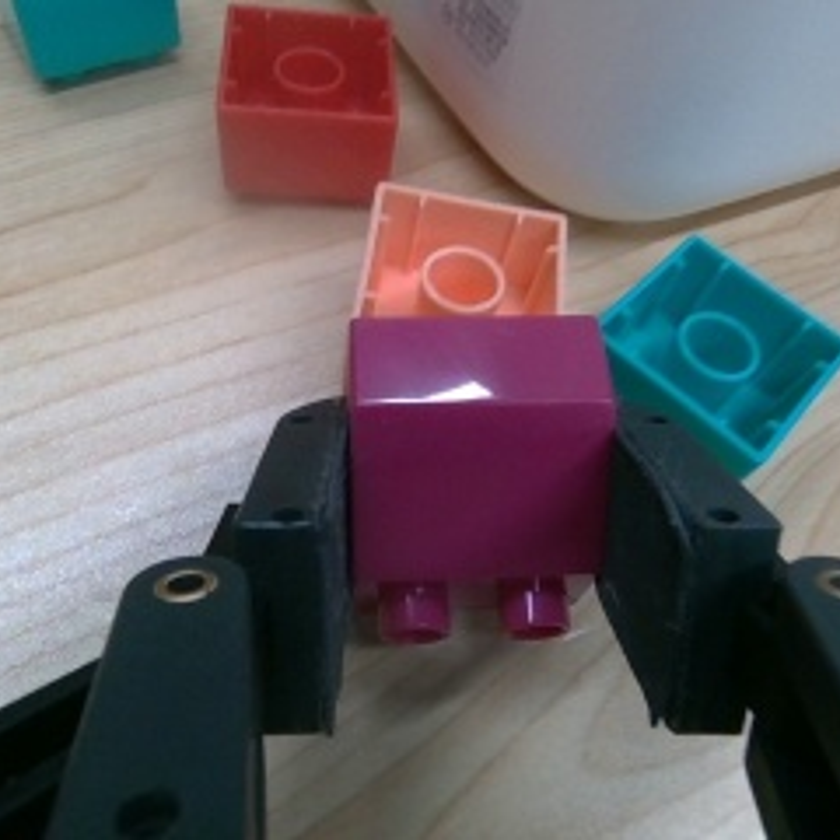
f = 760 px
### To line the glossy magenta brick at (481, 393) up horizontally with the teal block at (722, 358) in the image, which way should it not slide, left or right?
left

### Is pulling the glossy magenta brick at (481, 393) to the left in the photo a way to move it away from the red block at (306, 103)?
no

### Zoomed in at the top of this image and scrolling down, which of the red block at (306, 103) or the glossy magenta brick at (481, 393) comes into view first?
the red block

### With depth measured from the camera, does `depth(the red block at (306, 103)) > depth(the glossy magenta brick at (481, 393))` hold?
yes

### To get the teal block at (722, 358) sliding toward the red block at (306, 103), which side of it do I hit, right or left, camera view?
right

### Viewed upside down, would the teal block at (722, 358) look lower in the photo than the red block at (306, 103)?
no

